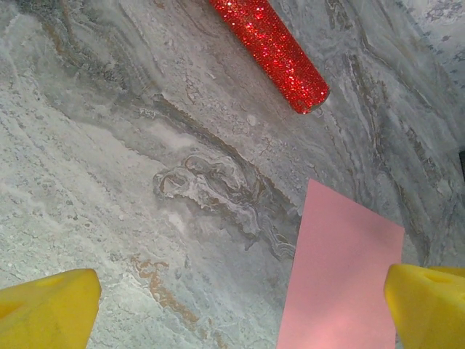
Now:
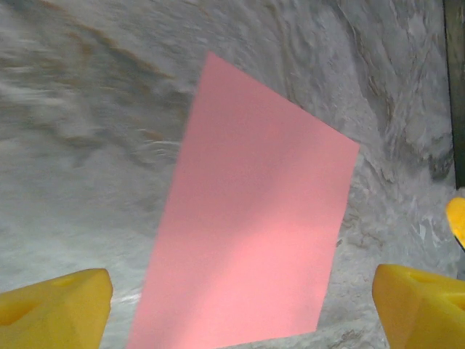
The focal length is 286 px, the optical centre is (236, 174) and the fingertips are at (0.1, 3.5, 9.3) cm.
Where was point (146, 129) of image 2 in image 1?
[280, 234]
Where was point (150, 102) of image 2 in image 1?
[284, 219]
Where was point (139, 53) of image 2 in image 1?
[284, 191]
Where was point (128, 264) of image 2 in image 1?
[257, 321]
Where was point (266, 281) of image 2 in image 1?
out of view
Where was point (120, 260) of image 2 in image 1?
[253, 317]
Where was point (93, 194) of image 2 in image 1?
[249, 268]
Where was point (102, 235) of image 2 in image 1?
[248, 296]
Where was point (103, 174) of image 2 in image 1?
[256, 257]
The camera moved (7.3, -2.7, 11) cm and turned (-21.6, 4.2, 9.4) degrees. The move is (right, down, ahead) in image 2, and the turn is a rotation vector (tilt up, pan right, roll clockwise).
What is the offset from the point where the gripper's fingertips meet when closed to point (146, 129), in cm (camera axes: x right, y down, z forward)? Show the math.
In image 1: (280, 234)
Lens distortion: small
Without the rotation = (280, 234) rotated by (21.6, -4.2, -9.4) degrees = (259, 119)
Disparity in x = 259 - 146 = 113 px
Pixels from centre = 259 - 236 = 23 px
Depth = (focal length × move right - pixels from centre × move ahead) / disparity = (286 × 7.3 - 23 × 11) / 113 = (2087.8 - 253) / 113 = 1834.8 / 113 = 16.2 cm
Right of the camera = (x - centre x) × depth / focal length = (146 - 236) × 16.2 / 286 = -5.1 cm
Down from the camera = (y - centre y) × depth / focal length = (129 - 174) × 16.2 / 286 = -2.5 cm
From the fingertips = (right, down, depth) - fingertips = (-5.1, -2.5, 16.2) - (0.1, 3.5, 9.3) = (-5.2, -6.0, 6.9) cm
Between the fingers? no
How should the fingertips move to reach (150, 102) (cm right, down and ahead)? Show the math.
In image 1: (284, 219)
Lens distortion: small
Without the rotation = (284, 219) rotated by (21.6, -4.2, -9.4) degrees = (261, 103)
Disparity in x = 261 - 150 = 111 px
Pixels from centre = 261 - 236 = 25 px
Depth = (focal length × move right - pixels from centre × move ahead) / disparity = (286 × 7.3 - 25 × 11) / 111 = (2087.8 - 275) / 111 = 1812.8 / 111 = 16.3 cm
Right of the camera = (x - centre x) × depth / focal length = (150 - 236) × 16.3 / 286 = -4.9 cm
Down from the camera = (y - centre y) × depth / focal length = (102 - 174) × 16.3 / 286 = -4.1 cm
From the fingertips = (right, down, depth) - fingertips = (-4.9, -4.1, 16.3) - (0.1, 3.5, 9.3) = (-5.0, -7.6, 7.0) cm
Between the fingers? no
